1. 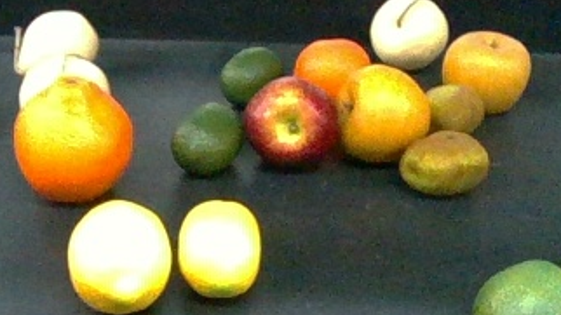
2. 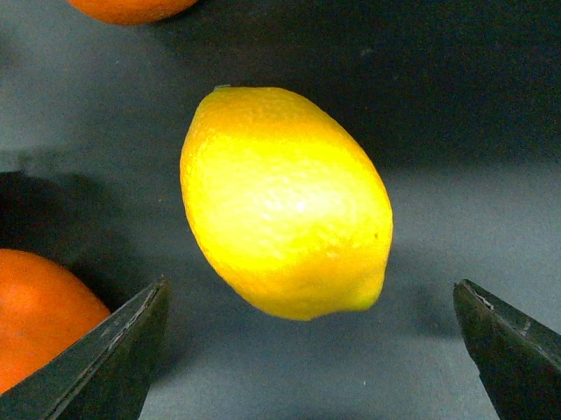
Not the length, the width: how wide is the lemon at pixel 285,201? 2.5 inches
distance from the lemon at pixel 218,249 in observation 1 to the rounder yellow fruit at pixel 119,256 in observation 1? 2.7 inches
